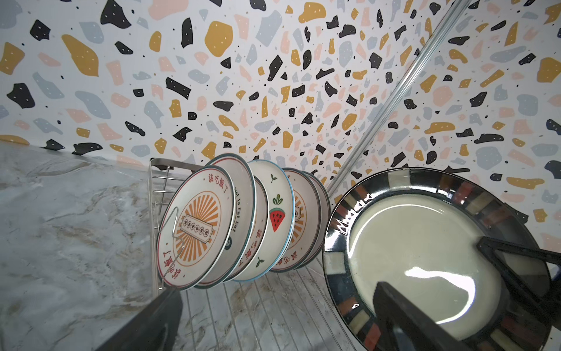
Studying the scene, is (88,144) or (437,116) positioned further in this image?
(437,116)

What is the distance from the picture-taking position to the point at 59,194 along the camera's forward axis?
340mm

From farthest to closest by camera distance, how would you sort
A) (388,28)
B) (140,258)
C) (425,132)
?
1. (425,132)
2. (388,28)
3. (140,258)

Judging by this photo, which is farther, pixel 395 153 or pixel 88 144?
pixel 395 153

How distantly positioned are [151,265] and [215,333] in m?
0.147

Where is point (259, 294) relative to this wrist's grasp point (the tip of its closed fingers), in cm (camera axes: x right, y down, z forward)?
(-3.3, 14.7, 28.6)

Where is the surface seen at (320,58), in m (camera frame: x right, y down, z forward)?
(0.122, -0.336, 0.556)

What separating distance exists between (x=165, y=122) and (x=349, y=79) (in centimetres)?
55.6

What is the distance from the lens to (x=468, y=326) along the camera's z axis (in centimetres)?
21.4

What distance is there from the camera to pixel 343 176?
869 mm

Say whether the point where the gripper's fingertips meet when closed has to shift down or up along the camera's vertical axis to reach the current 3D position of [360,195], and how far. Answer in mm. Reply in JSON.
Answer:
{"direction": "up", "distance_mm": 37}

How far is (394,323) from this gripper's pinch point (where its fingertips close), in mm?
50

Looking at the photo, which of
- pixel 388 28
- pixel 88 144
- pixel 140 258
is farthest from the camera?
pixel 388 28

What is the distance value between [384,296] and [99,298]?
0.347 meters

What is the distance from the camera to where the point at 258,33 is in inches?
18.15

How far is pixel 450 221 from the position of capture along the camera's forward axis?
0.249 meters

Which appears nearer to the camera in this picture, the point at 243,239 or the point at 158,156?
the point at 243,239

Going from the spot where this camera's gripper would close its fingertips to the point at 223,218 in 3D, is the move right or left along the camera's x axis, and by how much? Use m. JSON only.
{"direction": "left", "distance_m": 0.079}

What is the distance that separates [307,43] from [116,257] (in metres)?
0.603

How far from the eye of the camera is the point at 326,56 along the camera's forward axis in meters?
0.560

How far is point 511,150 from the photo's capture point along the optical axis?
1.750ft

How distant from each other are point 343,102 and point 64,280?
0.761 metres

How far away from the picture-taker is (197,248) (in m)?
0.298

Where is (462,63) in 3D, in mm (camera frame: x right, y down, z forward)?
(588, -362, 624)

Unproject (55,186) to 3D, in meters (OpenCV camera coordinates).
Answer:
(-0.392, 0.001, 0.347)

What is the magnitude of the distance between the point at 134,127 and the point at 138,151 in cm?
5.9

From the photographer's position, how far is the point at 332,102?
0.660 m
